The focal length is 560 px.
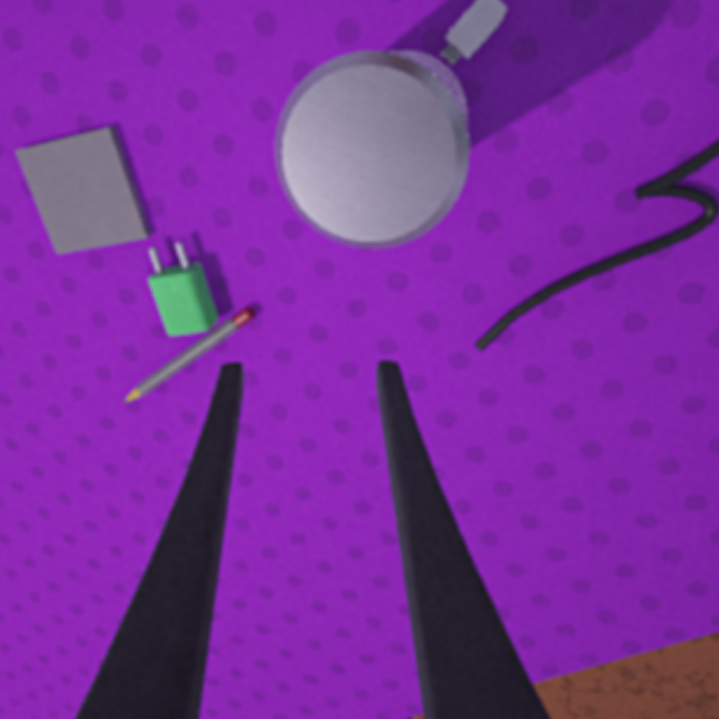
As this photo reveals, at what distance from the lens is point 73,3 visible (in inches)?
10.79

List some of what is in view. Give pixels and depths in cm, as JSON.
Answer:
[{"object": "plug", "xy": [474, 26], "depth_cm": 24.6}, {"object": "tile", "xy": [84, 191], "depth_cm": 32.4}, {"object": "pen", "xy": [193, 353], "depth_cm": 36.8}, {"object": "can", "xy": [374, 147], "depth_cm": 17.5}]

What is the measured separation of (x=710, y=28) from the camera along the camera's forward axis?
241mm

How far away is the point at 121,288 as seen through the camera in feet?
1.190

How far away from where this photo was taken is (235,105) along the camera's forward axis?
290 millimetres

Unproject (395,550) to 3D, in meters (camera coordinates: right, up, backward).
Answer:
(0.022, -0.131, -0.436)

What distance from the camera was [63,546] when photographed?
50.3 cm

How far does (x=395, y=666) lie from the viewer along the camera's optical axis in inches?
19.62

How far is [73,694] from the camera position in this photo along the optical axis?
0.613m

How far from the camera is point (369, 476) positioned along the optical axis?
40.6cm
